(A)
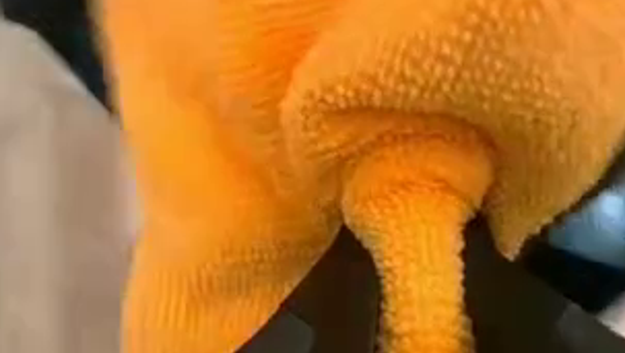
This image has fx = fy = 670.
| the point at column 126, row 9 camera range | 10 cm |
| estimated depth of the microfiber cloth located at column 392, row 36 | 9 cm |
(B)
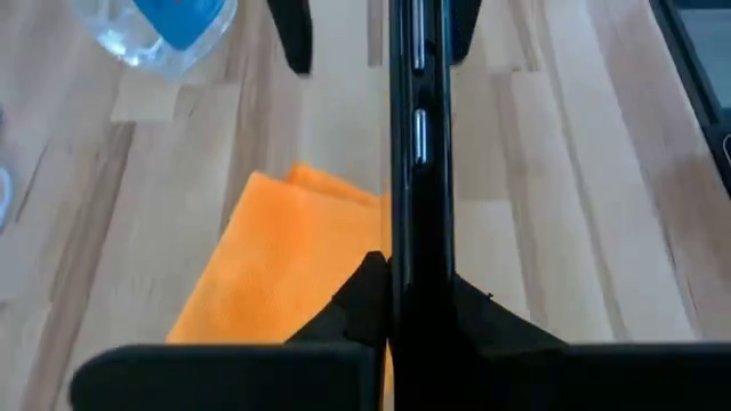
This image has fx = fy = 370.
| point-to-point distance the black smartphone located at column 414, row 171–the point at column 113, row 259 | 22 cm |
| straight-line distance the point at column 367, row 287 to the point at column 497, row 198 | 17 cm |
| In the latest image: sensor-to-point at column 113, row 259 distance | 22 cm |
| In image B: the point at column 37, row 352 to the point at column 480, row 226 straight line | 25 cm |
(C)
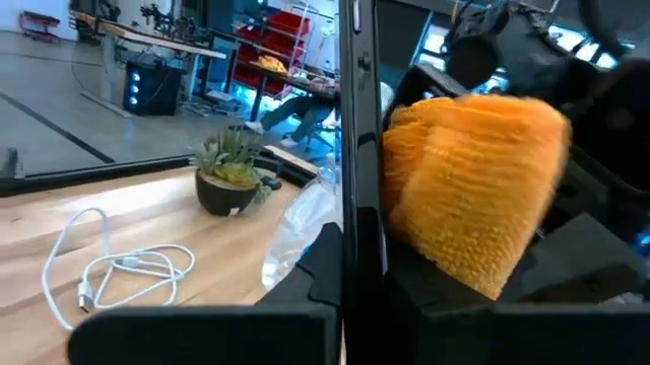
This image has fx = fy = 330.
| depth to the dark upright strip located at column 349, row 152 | 8 cm |
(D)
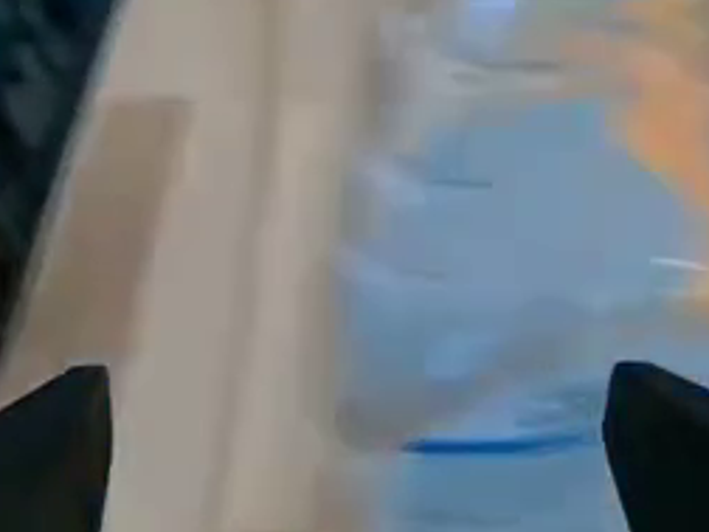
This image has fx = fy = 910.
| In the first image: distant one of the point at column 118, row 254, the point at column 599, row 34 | The point at column 118, row 254 |
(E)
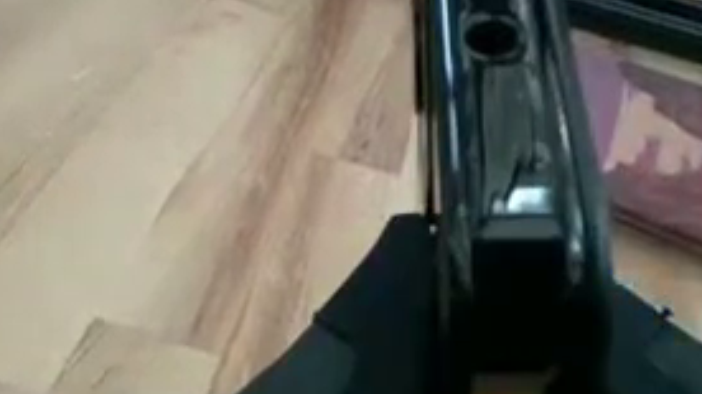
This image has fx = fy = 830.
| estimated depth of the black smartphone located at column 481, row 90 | 8 cm |
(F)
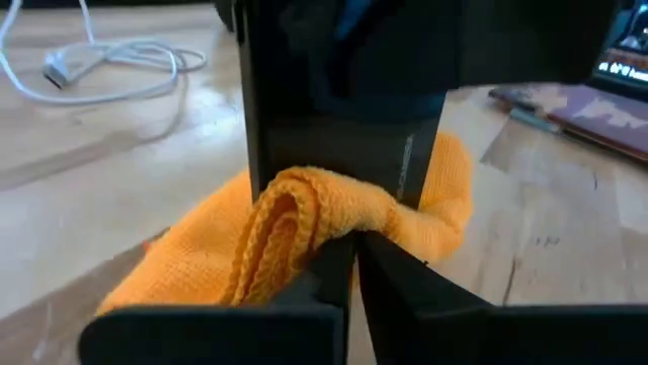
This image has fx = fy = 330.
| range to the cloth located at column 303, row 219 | 8 cm |
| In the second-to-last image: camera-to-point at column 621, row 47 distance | 53 cm |
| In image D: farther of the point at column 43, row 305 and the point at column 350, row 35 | The point at column 350, row 35 |
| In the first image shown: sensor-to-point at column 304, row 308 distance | 7 cm |
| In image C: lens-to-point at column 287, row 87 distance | 392 cm |
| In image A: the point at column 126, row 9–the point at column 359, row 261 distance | 5 cm |
